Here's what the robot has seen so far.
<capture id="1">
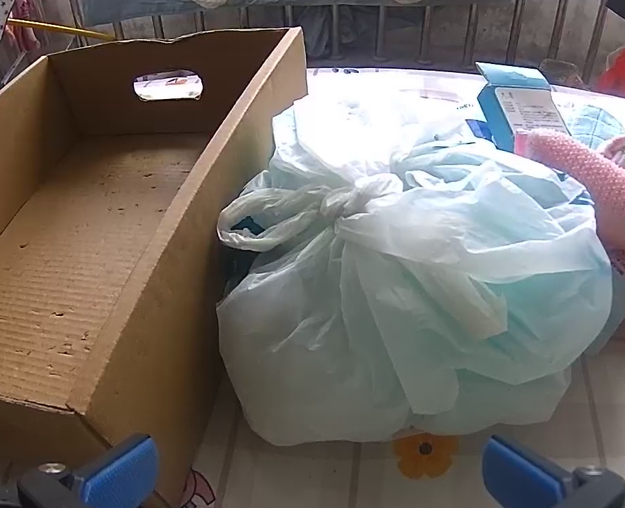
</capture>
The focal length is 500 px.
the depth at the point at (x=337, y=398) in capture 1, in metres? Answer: 0.221
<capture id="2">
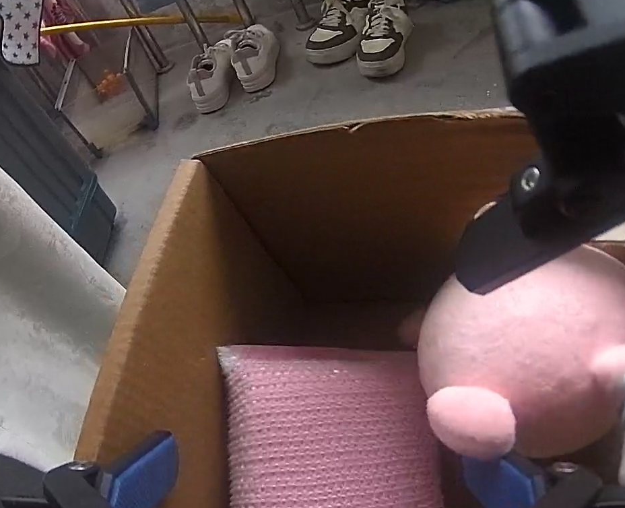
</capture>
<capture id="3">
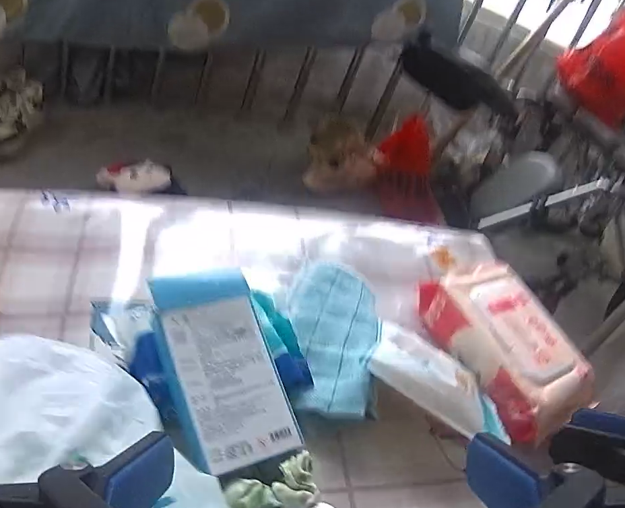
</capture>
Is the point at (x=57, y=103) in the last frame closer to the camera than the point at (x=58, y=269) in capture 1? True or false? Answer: false
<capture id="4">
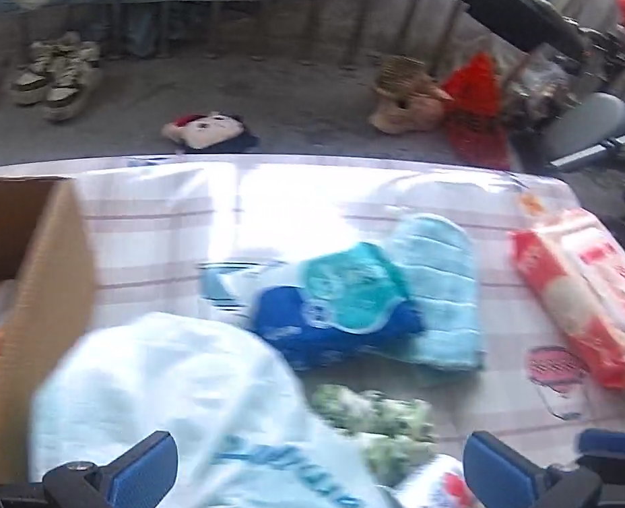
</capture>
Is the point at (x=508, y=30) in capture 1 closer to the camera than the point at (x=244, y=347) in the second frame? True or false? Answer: false
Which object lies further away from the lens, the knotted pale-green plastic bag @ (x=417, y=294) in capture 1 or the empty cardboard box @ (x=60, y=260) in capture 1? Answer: empty cardboard box
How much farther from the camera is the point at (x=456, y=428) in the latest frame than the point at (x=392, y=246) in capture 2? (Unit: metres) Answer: 0.133
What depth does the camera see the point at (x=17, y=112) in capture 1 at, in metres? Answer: 0.438
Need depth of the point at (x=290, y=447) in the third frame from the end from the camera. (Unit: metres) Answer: 0.178
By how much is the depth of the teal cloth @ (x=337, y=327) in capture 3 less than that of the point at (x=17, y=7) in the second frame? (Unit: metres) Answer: 0.339
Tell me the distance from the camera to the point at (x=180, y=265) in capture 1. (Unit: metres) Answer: 0.230
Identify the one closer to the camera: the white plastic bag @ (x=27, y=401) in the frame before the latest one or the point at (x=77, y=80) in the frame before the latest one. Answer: white plastic bag @ (x=27, y=401) in the frame before the latest one
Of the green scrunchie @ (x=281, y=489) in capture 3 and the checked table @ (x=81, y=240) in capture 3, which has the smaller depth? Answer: green scrunchie
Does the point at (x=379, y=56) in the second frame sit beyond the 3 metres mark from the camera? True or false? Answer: false
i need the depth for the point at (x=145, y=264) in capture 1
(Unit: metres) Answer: 0.208
